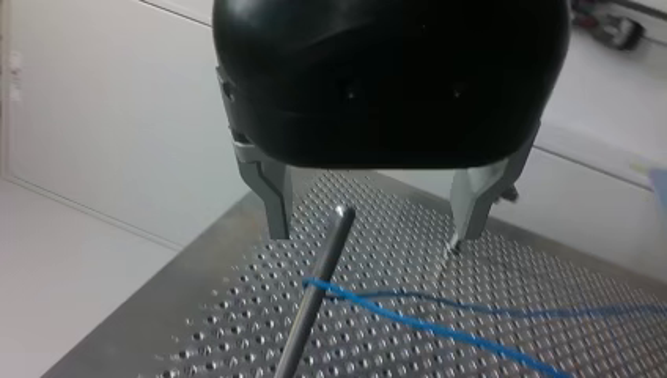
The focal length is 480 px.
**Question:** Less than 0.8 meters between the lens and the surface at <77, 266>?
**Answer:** no

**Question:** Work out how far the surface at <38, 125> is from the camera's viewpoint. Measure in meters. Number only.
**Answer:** 1.4

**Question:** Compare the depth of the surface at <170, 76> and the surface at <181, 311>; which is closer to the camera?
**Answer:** surface at <181, 311>

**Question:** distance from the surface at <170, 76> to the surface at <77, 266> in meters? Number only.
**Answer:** 0.6

